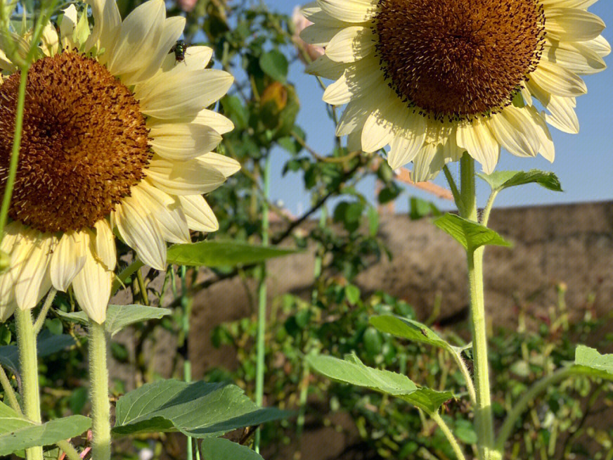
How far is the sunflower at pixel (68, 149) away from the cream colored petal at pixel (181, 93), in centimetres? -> 5.8 centimetres
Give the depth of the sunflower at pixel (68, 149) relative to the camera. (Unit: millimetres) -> 684 millimetres
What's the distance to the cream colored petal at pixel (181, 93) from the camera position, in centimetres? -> 69.5 centimetres
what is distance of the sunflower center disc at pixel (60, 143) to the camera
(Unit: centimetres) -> 68.5 centimetres
